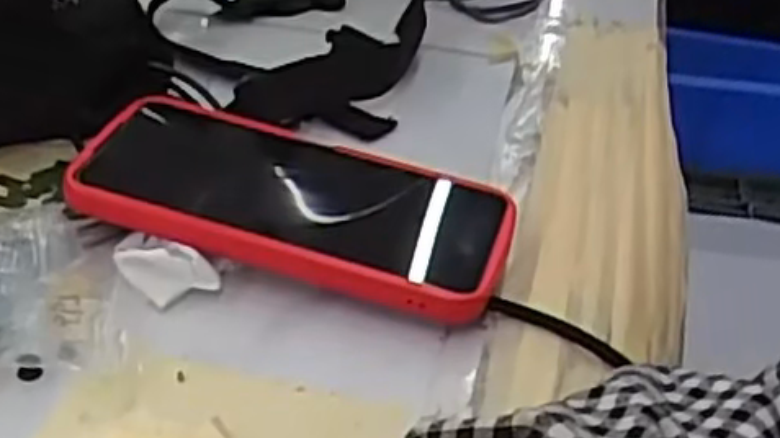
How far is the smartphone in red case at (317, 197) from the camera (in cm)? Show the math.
Endpoints: (77, 154), (505, 271)
True span ≈ 17.5 cm
Span in pixels = √((505 − 77)² + (271 − 154)²) = 444 px
Focal length ≈ 1060 px
Distance from the camera = focal length × true span ÷ span in pixels = 1060 × 17.5 ÷ 444 = 41.8 cm
